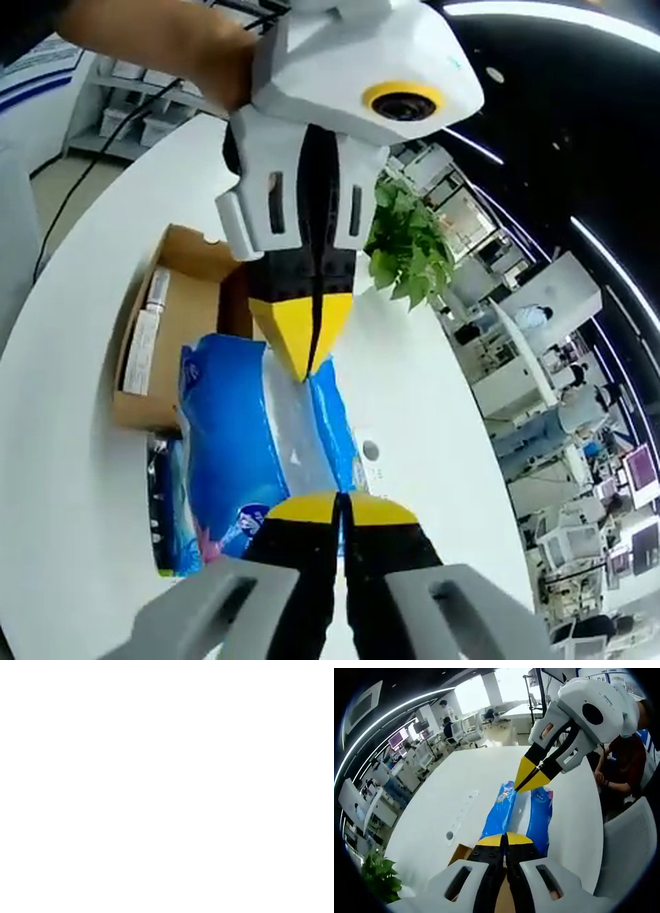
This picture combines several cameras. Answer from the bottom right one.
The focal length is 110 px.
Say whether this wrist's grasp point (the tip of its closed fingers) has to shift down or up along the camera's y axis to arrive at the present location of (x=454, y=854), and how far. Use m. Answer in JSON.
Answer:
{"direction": "down", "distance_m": 0.179}

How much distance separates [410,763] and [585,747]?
291.2cm

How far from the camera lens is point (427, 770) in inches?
90.04

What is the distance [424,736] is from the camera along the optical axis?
257.0 cm

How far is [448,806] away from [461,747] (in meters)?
2.655

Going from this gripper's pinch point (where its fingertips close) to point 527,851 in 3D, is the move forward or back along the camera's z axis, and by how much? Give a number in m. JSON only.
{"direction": "back", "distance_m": 0.053}

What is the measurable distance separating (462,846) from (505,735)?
10.465ft

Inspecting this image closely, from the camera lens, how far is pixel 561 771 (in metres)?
0.120

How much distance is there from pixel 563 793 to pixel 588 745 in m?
0.353

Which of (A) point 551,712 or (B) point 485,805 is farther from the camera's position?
(B) point 485,805

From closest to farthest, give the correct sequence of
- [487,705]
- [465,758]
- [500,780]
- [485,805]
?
[485,805]
[500,780]
[465,758]
[487,705]

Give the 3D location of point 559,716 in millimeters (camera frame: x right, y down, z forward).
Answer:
(65, -79, 92)

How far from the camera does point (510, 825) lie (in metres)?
0.125

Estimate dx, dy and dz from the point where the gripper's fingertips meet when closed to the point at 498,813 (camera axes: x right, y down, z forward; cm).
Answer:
(-0.2, -1.5, 1.4)

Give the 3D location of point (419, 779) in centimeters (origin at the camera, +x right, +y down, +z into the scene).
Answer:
(-226.8, -18.4, 235.3)

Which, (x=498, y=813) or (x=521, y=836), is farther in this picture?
(x=498, y=813)

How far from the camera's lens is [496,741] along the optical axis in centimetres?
281.1

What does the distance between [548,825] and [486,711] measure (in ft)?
15.391

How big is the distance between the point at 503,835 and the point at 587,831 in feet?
1.162

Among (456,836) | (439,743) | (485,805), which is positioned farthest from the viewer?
(439,743)

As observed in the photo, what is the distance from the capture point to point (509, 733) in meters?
2.998

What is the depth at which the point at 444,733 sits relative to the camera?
239.5 centimetres

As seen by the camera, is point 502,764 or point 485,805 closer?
point 485,805

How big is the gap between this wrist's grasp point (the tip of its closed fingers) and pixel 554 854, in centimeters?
26.9

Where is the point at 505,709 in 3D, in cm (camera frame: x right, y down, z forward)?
(12.6, -315.1, 364.8)

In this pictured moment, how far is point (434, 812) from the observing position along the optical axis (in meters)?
0.496

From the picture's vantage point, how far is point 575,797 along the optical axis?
1.210ft
